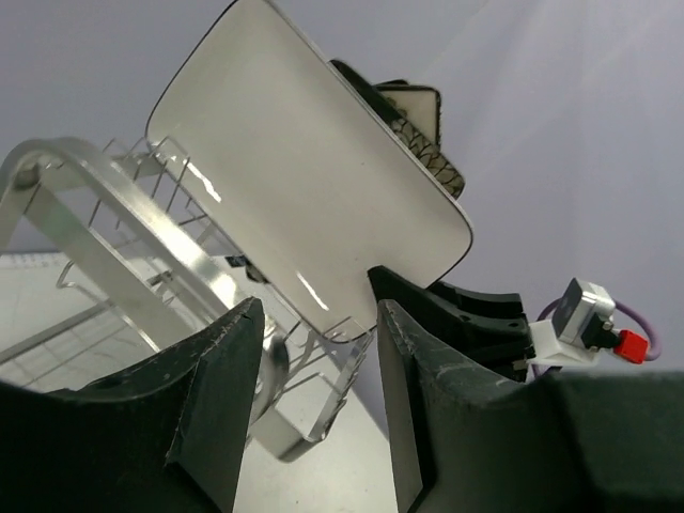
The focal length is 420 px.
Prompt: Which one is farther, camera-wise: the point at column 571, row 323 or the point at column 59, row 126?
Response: The point at column 59, row 126

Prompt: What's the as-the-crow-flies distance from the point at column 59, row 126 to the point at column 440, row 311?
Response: 0.513 meters

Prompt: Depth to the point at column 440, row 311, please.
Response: 0.310 meters

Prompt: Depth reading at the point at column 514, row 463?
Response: 0.043 meters

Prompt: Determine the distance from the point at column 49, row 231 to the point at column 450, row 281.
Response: 0.752 meters

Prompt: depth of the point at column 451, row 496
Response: 0.065 meters

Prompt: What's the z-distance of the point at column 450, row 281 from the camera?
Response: 0.875 meters

